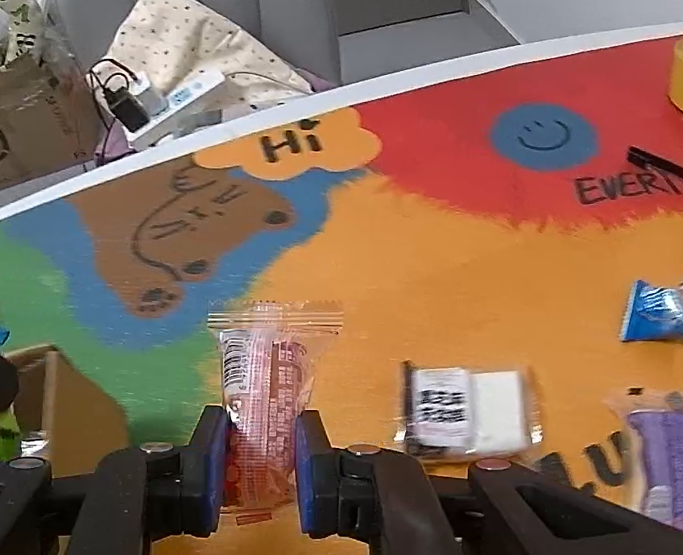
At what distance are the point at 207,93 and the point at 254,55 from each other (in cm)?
11.6

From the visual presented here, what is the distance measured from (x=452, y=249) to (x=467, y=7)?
6.272ft

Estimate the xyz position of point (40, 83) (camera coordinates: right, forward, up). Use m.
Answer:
(-0.862, 1.530, 0.574)

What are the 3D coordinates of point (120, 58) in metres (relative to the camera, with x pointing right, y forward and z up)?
(-0.374, 0.941, 0.382)

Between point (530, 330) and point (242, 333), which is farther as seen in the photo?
point (530, 330)

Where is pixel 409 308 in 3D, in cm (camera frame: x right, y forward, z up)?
(4.6, 40.2, -2.0)

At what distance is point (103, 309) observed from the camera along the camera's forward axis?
0.438 meters

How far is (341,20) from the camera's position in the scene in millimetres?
1997

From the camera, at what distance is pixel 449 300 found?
40.1 centimetres

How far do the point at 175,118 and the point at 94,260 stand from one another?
52.5 centimetres

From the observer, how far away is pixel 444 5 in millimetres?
2026

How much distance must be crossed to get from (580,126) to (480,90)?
0.103 m

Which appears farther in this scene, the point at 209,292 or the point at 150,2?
the point at 150,2

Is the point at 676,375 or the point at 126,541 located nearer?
the point at 126,541

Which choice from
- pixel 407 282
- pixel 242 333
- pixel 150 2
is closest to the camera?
pixel 242 333

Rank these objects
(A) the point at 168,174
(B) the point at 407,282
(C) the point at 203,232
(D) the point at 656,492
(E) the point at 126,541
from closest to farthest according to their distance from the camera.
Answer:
(E) the point at 126,541 → (D) the point at 656,492 → (B) the point at 407,282 → (C) the point at 203,232 → (A) the point at 168,174

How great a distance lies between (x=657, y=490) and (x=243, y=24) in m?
0.990

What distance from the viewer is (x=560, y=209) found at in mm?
437

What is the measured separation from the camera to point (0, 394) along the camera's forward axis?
0.448 ft

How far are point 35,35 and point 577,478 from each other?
5.511 ft

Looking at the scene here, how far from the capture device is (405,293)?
41.0 centimetres

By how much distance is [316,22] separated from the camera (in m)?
0.943

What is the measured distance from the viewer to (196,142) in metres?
0.554
